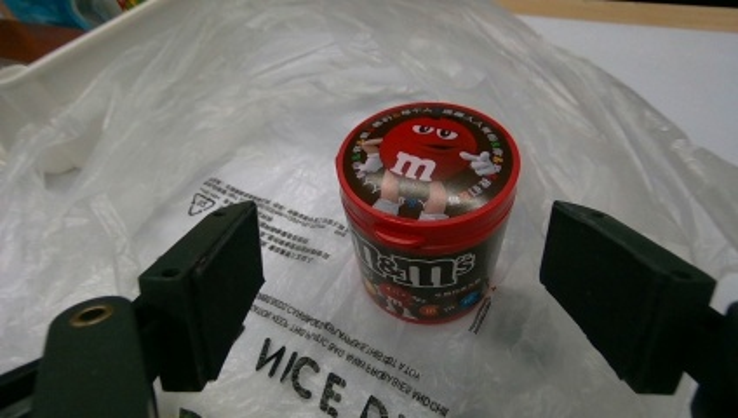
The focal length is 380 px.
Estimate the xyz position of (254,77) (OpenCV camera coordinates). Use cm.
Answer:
(-7.4, -8.6, 24.7)

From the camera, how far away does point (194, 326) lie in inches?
2.69

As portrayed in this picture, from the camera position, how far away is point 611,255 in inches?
3.05

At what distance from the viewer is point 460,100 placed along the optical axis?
0.211 m

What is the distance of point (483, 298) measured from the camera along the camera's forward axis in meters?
0.170

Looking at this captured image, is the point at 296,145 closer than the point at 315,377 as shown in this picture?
No

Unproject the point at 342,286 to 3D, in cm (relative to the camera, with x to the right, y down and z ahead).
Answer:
(-1.3, 3.8, 18.5)

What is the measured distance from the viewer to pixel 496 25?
0.172 meters

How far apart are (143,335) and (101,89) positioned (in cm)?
22.0

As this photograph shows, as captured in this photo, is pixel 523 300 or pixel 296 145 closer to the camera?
pixel 523 300

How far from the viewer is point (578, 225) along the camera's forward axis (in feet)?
0.286

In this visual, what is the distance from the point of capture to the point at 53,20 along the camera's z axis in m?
0.331

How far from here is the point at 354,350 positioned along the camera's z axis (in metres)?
0.164

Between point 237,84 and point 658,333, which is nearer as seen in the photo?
point 658,333

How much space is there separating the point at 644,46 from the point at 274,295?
0.331m

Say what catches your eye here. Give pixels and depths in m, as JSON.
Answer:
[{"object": "tub", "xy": [427, 209], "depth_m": 0.118}]

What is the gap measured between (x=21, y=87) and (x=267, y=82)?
13.0 cm
